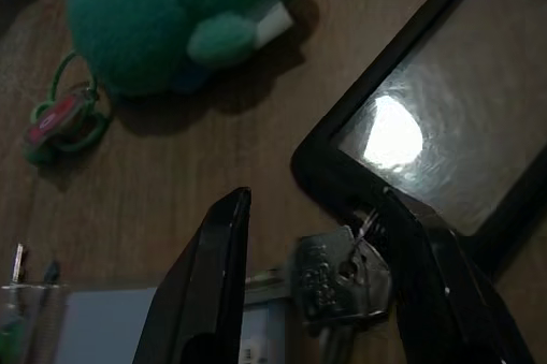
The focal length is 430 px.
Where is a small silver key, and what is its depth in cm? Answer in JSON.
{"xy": [341, 279], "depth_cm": 12.3}
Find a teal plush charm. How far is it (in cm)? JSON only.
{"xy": [173, 2], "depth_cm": 15.7}
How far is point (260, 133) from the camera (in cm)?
16.2
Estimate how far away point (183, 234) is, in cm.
15.6
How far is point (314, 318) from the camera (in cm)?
12.2
